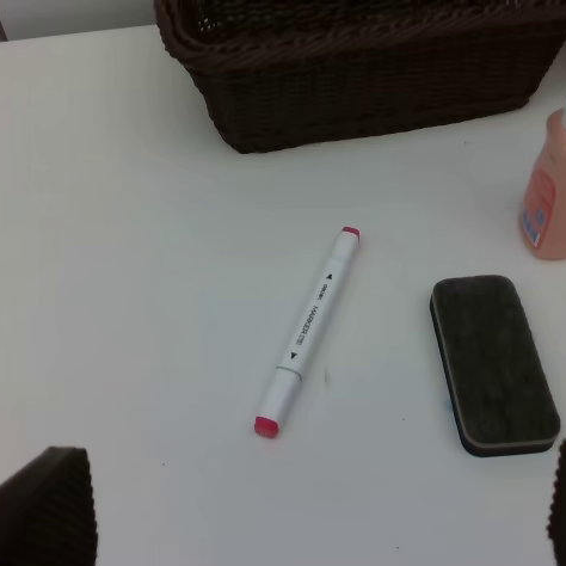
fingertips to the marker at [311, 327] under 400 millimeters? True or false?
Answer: True
